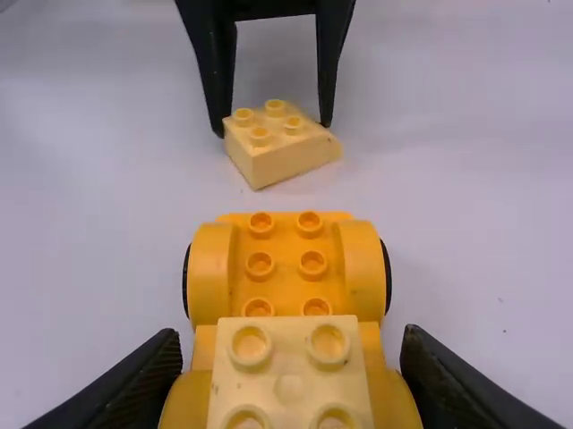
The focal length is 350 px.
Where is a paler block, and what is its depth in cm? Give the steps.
Pixel: (289, 373)
Endpoints: (213, 372), (365, 372)
Size in the image = 365 - 213 = 152 px
True size ~ 3.0 cm
Distance from the camera = focal length * true size / size in the image = 350 * 3.0 / 152 = 6.9 cm
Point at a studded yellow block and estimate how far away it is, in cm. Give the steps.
Pixel: (273, 143)
Endpoints: (229, 155), (318, 124)
Size in the image = sqrt((318 - 229)**2 + (155 - 124)**2) = 94 px
True size ~ 4.4 cm
Distance from the camera = focal length * true size / size in the image = 350 * 4.4 / 94 = 16.4 cm
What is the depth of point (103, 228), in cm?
14.7
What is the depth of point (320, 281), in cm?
9.8
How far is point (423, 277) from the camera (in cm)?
12.8
